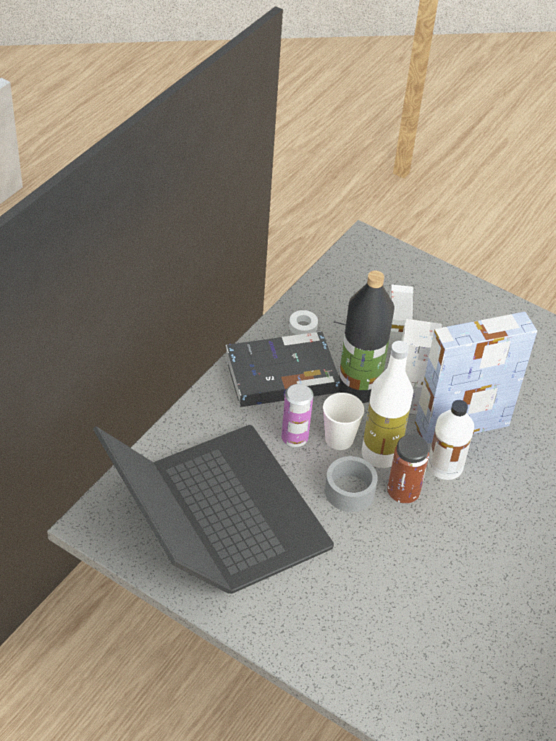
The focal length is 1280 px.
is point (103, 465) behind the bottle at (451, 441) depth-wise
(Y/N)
Y
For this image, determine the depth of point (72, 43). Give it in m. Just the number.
4.60
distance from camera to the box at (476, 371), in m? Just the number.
2.39
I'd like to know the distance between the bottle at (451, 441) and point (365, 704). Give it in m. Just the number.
0.52
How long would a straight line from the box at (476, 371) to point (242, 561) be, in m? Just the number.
0.56
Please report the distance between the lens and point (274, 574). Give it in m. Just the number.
2.29
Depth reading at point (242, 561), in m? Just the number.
2.30
